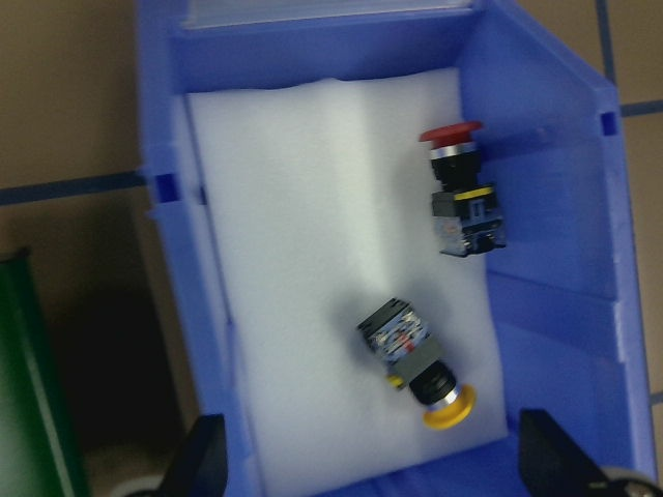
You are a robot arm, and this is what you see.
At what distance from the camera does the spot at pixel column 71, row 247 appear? 11.7 in
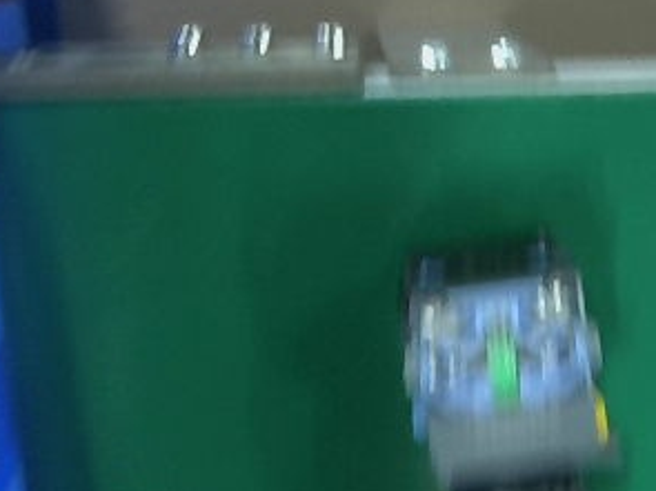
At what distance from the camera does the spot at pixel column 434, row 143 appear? 8.8 in
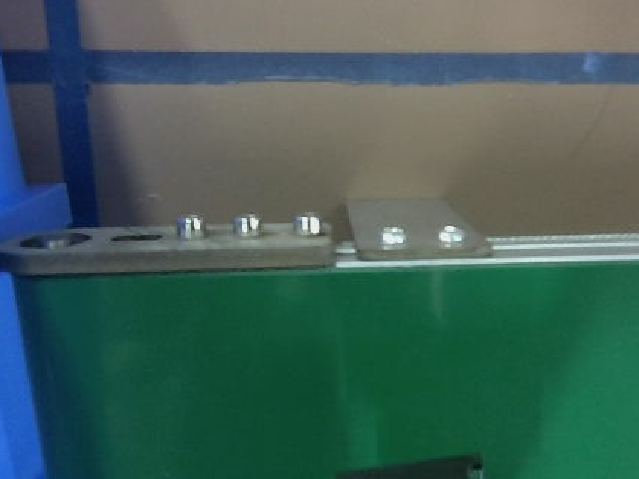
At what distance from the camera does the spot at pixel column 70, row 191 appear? 9.6 in
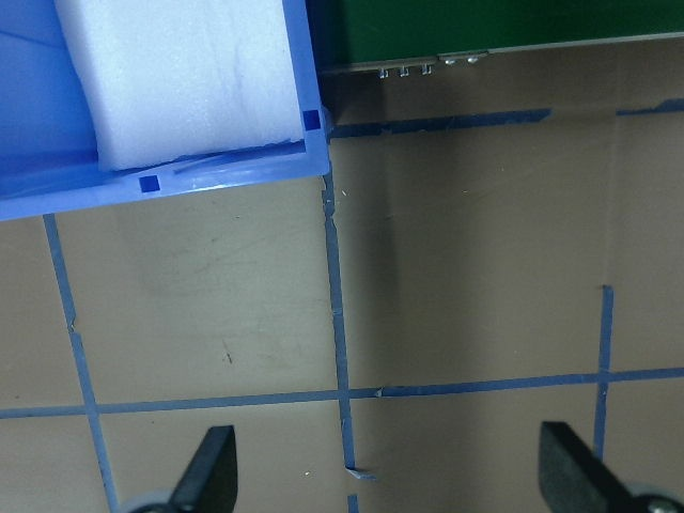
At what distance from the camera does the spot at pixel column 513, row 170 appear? 16.1 in
